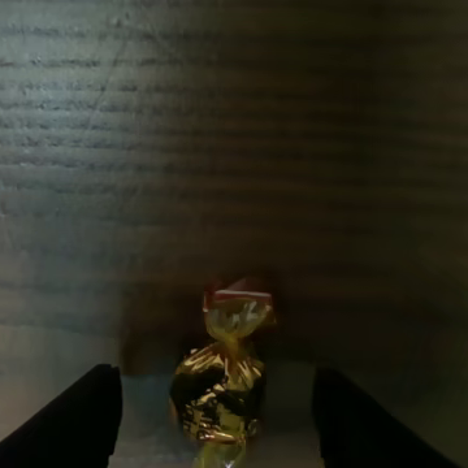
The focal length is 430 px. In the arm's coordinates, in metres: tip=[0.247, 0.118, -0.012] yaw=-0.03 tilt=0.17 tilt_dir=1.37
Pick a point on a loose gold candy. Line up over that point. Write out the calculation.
Loose gold candy: pixel (221, 390)
Going straight down, the gripper lands at: (223, 368)
Offset right in the picture ≈ -0.001 m
Offset up in the picture ≈ -0.001 m
Picture right, in the arm's axes = (cos(yaw), sin(yaw)) = (cos(-0.03), sin(-0.03)) = (1.000, -0.030)
Picture up, in the arm's axes = (-sin(yaw), cos(yaw)) = (0.030, 1.000)
Move = offset right × picture right + offset up × picture up = -0.001 × (1.000, -0.030) + (-0.001) × (0.030, 1.000) = (-0.001, -0.001) m
New position = tip + move = (0.247, 0.118) + (-0.001, -0.001) = (0.246, 0.117) m
Distance to move = √((-0.001)² + (-0.001)²) = 0.001 m
Already lined up (within 0.02 m)? 0.001 < 0.02, so yes
